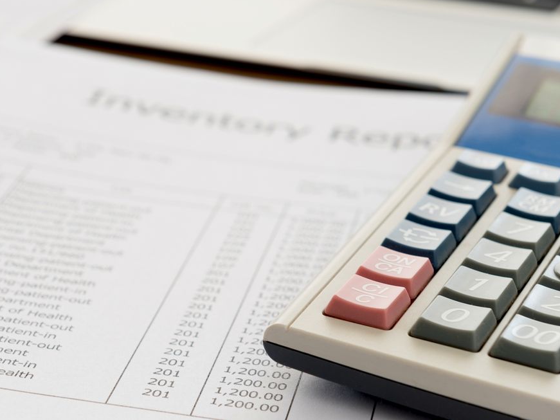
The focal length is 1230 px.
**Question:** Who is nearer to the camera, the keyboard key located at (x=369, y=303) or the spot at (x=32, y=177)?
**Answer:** the keyboard key located at (x=369, y=303)

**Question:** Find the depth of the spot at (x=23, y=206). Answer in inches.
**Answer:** 12.5 in

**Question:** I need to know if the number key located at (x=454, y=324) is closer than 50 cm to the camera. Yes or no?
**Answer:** yes

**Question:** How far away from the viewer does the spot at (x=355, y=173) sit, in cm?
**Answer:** 33.7 cm

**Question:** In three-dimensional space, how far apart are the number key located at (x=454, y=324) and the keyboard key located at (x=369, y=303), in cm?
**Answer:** 1.7 cm

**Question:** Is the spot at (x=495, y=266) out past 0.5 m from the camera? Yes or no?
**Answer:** no

